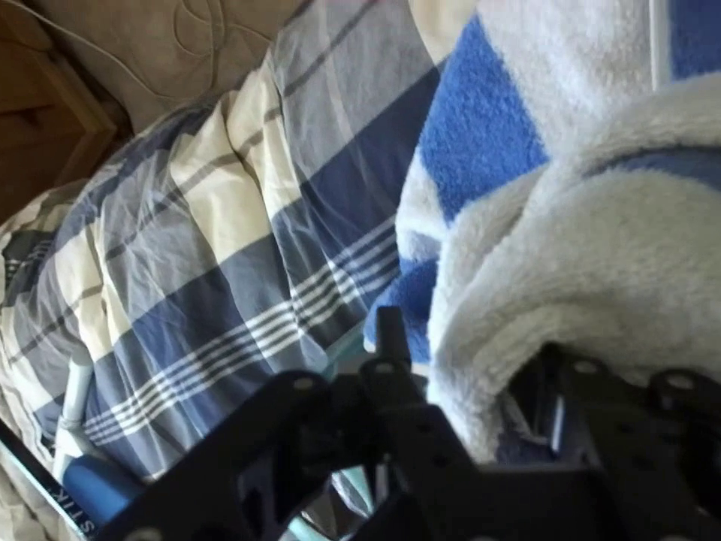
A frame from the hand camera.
Query: how about the towel at pixel [590, 264], is it farther than 23 centimeters from the camera
(Y/N)
Answer NOT_FOUND if you can't see it.
Result: N
Query: From the surface at [119, 122], how far is the surface at [419, 475]? Tell me briefly.
Result: Approximately 160.3 centimeters.
Query: Please identify which of the surface at [182, 297] and the surface at [355, 441] is nearest the camera. Answer in a sentence.
Result: The surface at [355, 441] is nearer.
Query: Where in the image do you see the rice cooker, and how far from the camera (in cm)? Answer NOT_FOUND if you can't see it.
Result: NOT_FOUND
